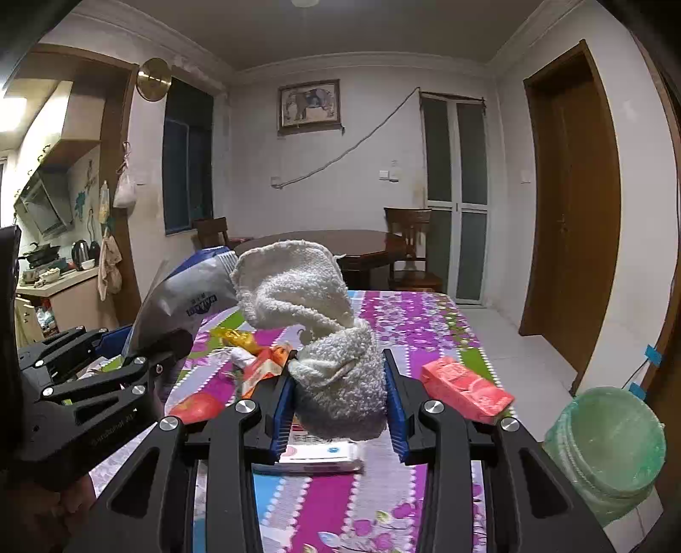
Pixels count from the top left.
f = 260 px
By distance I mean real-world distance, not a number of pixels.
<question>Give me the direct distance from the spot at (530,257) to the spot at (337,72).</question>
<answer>234.4 centimeters</answer>
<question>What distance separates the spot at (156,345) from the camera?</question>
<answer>12.4 centimeters</answer>
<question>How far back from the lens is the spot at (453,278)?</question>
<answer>240.1 centimeters</answer>
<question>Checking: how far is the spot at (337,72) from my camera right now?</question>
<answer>181.0 centimeters</answer>
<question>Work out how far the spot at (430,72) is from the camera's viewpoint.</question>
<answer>171.7 centimeters</answer>
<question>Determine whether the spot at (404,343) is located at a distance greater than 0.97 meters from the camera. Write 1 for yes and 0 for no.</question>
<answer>0</answer>
